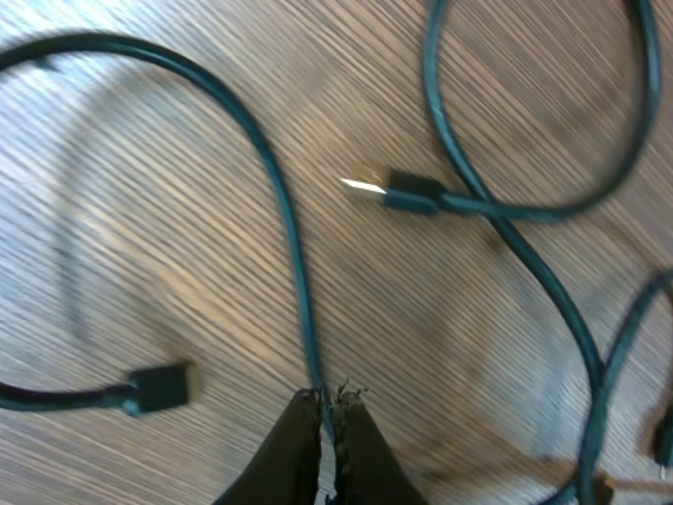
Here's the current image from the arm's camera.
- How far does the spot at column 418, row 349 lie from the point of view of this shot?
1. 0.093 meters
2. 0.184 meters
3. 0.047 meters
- 2.
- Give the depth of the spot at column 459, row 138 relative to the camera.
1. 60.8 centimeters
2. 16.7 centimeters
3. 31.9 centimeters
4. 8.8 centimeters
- 2.
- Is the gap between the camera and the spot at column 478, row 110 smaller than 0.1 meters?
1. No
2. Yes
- 1.
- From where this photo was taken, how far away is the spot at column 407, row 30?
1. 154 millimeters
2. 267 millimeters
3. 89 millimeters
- 1.
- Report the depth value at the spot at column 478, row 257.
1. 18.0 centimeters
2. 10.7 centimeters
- 1.
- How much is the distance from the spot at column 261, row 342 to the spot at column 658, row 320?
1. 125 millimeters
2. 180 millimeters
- 2.
